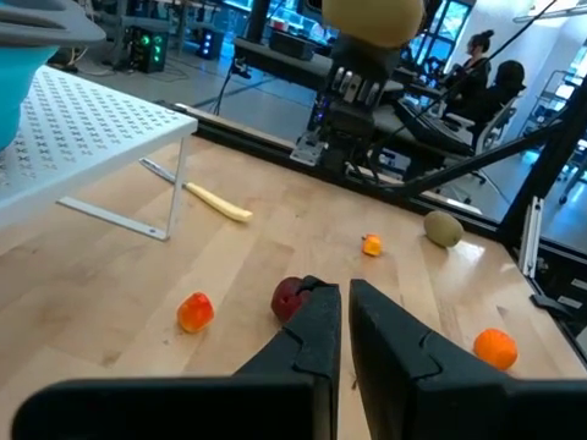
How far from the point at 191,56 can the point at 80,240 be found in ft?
20.479

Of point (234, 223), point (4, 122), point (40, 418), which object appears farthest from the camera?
point (234, 223)

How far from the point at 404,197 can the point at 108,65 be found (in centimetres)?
472.9

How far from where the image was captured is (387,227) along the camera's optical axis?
64.8 centimetres

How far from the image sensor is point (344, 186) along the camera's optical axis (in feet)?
2.484

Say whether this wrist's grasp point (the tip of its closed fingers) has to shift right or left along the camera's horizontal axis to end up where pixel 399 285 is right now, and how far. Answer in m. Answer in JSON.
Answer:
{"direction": "right", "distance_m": 0.121}

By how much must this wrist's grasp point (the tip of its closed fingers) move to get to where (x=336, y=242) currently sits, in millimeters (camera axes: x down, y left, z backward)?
(11, -48, -443)

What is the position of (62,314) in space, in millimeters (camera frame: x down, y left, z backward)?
(73, 178, -308)

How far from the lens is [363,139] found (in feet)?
2.430

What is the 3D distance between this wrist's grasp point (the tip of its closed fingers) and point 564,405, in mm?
75

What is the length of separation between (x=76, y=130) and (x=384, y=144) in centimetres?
93.2

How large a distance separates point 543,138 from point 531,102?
4510 millimetres

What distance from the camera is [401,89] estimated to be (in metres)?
1.520

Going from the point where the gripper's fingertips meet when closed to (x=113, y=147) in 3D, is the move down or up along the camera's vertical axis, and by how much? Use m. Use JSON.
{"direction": "up", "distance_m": 0.069}

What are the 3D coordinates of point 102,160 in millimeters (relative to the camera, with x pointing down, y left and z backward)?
(-37, 118, -247)

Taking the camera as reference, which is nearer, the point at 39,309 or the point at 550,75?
the point at 39,309

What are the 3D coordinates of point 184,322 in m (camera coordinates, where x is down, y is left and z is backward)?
(0.083, 0.089, -0.323)

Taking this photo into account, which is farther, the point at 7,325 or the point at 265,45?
the point at 265,45

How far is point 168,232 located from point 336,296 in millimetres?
370

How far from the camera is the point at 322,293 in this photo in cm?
9.6

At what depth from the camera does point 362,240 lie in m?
0.580

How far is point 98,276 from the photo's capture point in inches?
14.00

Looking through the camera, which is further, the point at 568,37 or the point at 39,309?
the point at 568,37

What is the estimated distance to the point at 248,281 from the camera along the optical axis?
1.359ft

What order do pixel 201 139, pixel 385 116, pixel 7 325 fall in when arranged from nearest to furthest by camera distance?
1. pixel 7 325
2. pixel 201 139
3. pixel 385 116

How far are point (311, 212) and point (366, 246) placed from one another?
0.113m

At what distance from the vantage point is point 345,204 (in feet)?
2.237
